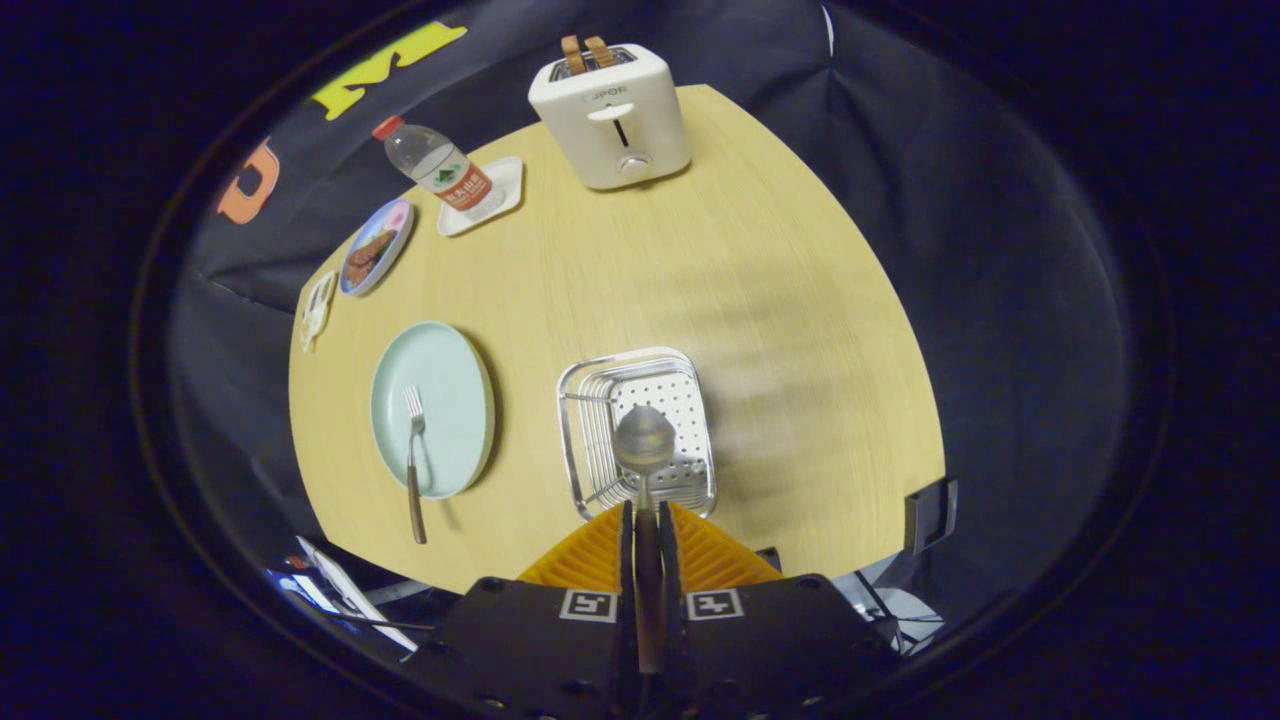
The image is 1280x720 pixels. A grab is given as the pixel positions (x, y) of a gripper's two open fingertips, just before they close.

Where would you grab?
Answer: [[555, 361], [615, 405]]

